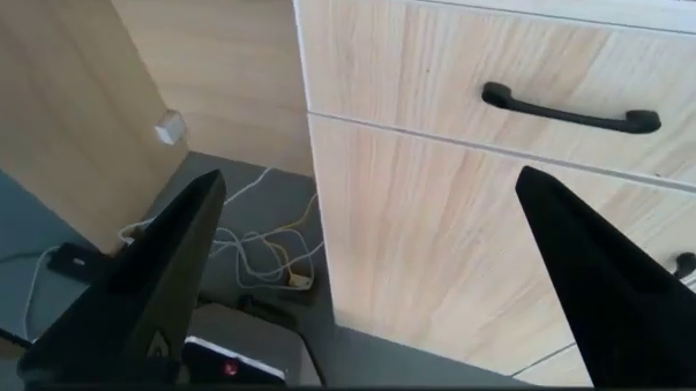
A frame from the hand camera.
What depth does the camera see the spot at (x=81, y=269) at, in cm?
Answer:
114 cm
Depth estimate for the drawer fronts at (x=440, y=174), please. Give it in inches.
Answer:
17 in
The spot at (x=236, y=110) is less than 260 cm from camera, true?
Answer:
yes
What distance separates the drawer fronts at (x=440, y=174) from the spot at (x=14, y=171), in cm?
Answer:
97 cm
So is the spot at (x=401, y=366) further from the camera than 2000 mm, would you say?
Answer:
no
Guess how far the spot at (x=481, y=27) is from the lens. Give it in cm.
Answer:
27 cm
